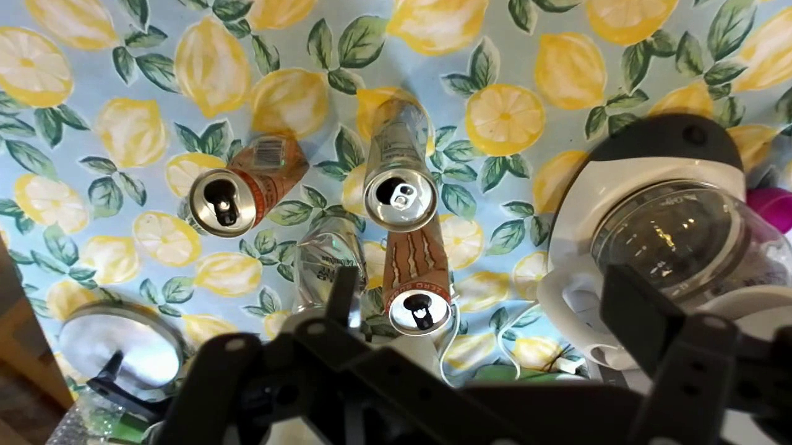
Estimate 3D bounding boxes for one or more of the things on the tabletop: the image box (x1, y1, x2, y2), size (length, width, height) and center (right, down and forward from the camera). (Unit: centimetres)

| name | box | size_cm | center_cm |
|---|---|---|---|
| silver aluminum can | [364, 99, 437, 232] | [5.9, 5.0, 15.4] | [0.4, -6.1, 38.8] |
| orange aluminum can | [189, 136, 309, 237] | [6.6, 4.8, 14.8] | [-12.1, -5.2, 39.9] |

